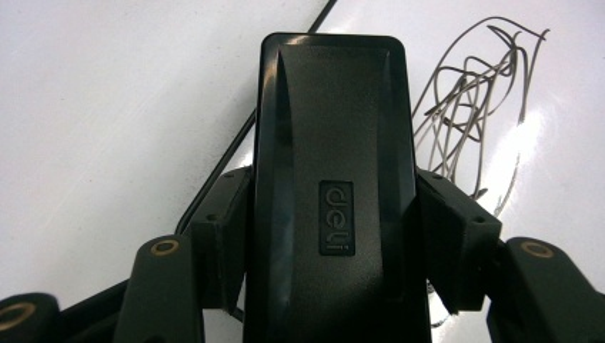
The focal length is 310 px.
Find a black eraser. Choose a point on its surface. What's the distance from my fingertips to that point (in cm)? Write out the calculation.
Where the fingertips would meet: pixel (329, 192), depth: about 11.4 cm
Black eraser: pixel (336, 186), depth: about 8.1 cm
Ahead = object depth - fingertip depth = 8.1 - 11.4 = -3.3 cm
Right of the fingertips: about -0.1 cm
Down from the fingertips: about -0.4 cm
Straight-line distance = sqrt(ahead^2 + right^2 + down^2) = sqrt((-3.3)^2 + (-0.1)^2 + (-0.4)^2) = 3.3 cm
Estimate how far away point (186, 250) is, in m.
0.063
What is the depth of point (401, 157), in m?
0.084
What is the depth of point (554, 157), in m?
0.123
